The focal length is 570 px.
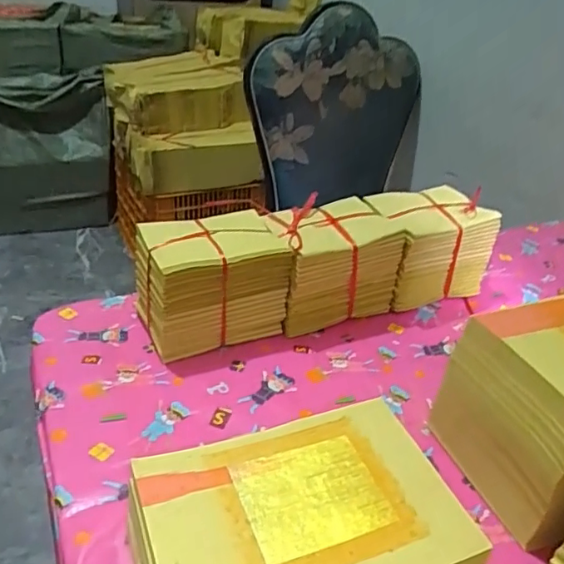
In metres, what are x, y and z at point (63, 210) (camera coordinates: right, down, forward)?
(-0.897, -0.292, 2.347)

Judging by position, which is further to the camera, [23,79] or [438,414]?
[23,79]

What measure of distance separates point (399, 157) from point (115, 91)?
1.123 metres

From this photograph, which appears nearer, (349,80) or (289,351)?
(289,351)

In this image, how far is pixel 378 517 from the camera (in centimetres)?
43.0

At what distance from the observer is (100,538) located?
0.489 metres

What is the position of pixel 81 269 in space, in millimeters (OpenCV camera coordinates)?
(-760, -46, 2162)

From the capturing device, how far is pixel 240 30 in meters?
1.981

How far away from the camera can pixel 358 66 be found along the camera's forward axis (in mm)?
1219

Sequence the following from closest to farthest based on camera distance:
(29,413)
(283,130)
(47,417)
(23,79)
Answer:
(47,417)
(283,130)
(29,413)
(23,79)

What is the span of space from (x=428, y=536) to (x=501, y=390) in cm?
15.7

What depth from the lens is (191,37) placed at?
6.924 feet

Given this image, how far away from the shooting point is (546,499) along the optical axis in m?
0.477

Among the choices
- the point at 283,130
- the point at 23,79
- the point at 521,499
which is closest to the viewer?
the point at 521,499

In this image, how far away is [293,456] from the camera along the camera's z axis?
1.551ft

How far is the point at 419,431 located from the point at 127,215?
1818 mm

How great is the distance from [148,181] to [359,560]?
1638 millimetres

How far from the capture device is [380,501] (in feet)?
1.447

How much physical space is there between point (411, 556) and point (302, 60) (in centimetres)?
100.5

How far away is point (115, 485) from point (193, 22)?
6.216 feet

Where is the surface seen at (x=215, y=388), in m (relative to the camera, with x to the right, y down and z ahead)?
(-0.075, 0.121, 0.649)

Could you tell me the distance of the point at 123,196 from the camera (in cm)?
210.0

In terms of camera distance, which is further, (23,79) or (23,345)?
(23,79)
